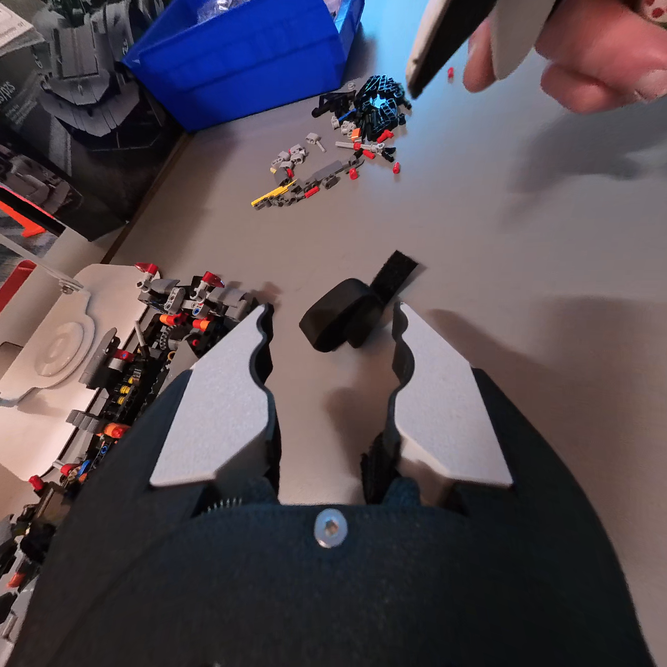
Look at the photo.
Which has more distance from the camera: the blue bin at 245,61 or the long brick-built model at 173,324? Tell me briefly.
The blue bin, I'd say.
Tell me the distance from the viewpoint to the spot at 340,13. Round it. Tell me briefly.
Somewhere near 13 inches.
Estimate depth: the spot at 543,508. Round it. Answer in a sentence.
I'd estimate 2 inches.
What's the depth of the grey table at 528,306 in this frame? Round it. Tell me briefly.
7 inches from the camera.
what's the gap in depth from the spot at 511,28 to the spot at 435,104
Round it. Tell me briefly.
Roughly 8 inches.
